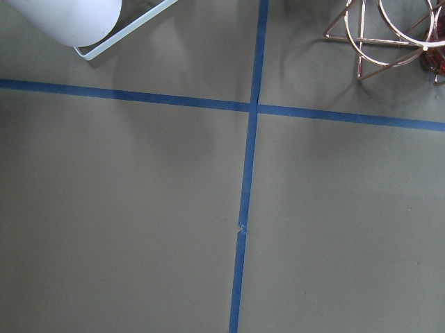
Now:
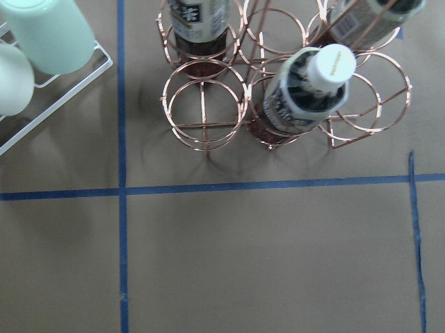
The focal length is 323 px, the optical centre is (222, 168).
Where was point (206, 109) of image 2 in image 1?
[365, 22]
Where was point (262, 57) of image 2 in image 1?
out of view
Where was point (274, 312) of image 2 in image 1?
[406, 271]
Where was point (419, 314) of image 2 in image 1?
out of view
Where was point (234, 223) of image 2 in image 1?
[378, 165]
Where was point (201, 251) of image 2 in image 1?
[335, 191]
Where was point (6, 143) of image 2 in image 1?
[125, 28]
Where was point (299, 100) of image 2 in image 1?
out of view
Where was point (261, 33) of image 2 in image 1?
out of view
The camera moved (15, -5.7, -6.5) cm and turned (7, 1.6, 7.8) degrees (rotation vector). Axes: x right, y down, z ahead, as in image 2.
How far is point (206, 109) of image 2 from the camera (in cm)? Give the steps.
Match in image 1: (365, 22)
Lens distortion: small
Corrected for the turn = (365, 22) rotated by (-7, -1.6, -7.8) degrees = (331, 52)
Parallax in x = 331 - 206 = 125 px
Pixels from centre = 331 - 222 = 109 px
Depth = (focal length · move right - pixels from centre · move ahead) / parallax = (323 · 15 - 109 · (-6.5)) / 125 = (4845 - (-708.5)) / 125 = 5553.5 / 125 = 44.4 cm
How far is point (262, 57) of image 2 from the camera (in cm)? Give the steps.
Match in image 1: out of view, so can't triangulate
Depth ≈ 45.6 cm
